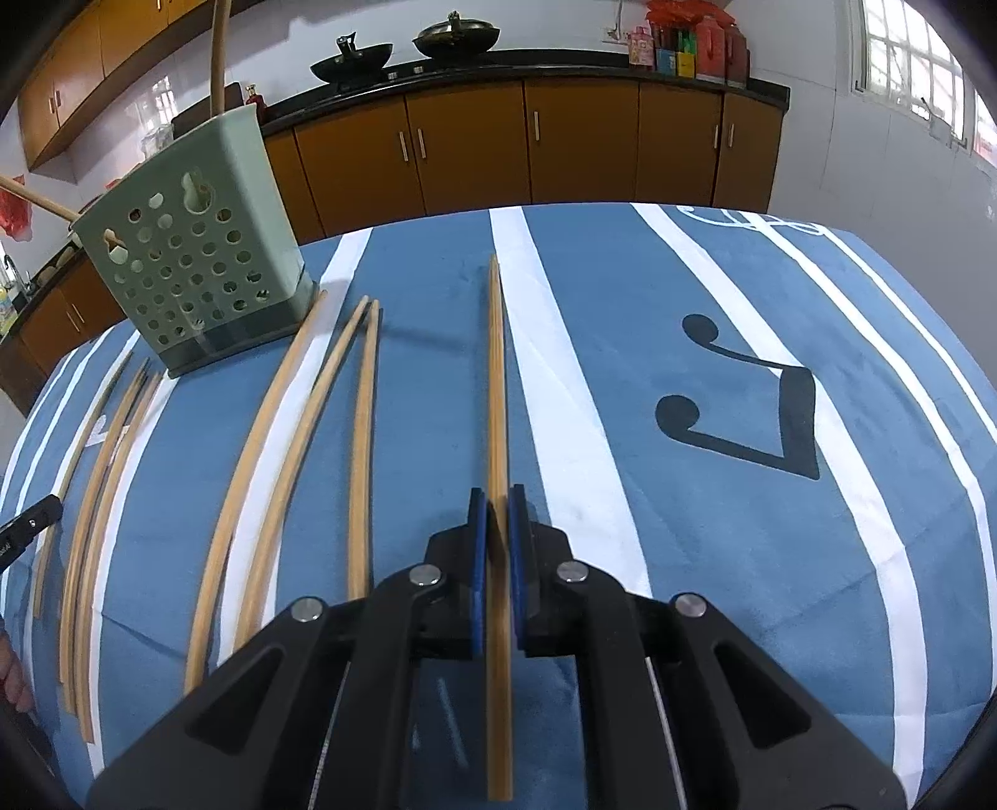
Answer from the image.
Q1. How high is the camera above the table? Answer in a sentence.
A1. The camera is at 122 mm.

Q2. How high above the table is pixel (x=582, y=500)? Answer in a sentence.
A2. Its height is 0 mm.

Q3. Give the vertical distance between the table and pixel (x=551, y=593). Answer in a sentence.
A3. Its height is 40 mm.

